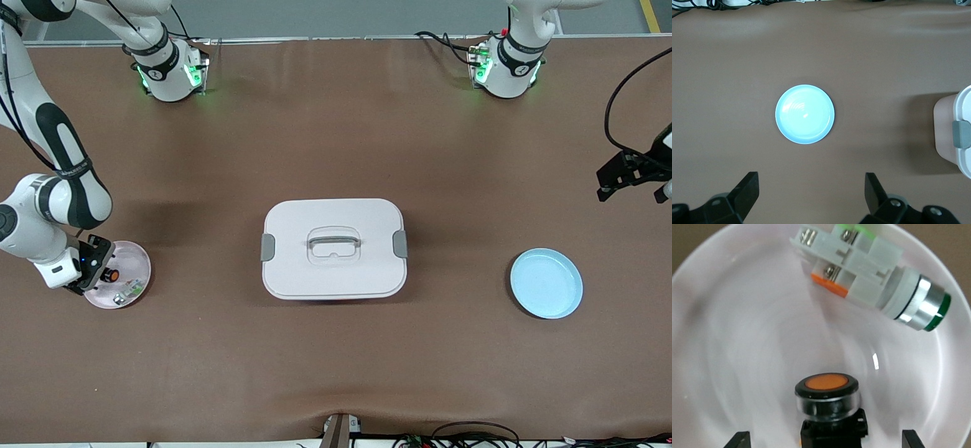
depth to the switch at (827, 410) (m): 0.128
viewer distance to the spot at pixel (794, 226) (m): 0.138
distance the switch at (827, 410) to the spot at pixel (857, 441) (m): 0.023
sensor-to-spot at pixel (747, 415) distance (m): 0.163
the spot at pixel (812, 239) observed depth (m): 0.121
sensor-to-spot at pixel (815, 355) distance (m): 0.156
